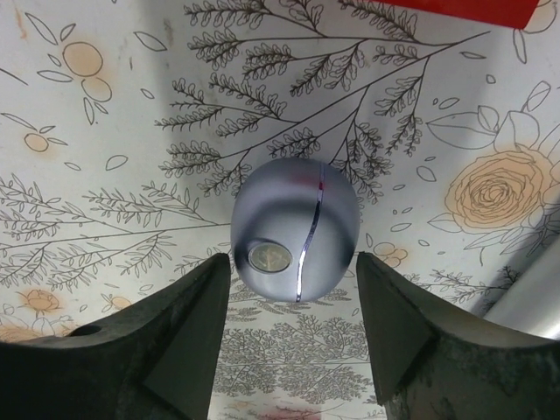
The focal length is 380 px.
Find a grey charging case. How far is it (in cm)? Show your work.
Position in the image: (295, 232)
Endpoints: (288, 302), (301, 158)
Span in the image = √((301 - 288)² + (302 - 158)²) = 145 px
Physical span ≈ 5.4 cm
Distance from the camera = focal length · physical span / span in the image = 380 · 5.4 / 145 = 14.2 cm
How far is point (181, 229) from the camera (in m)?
0.168
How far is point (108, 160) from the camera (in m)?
0.146
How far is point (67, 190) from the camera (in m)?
0.156
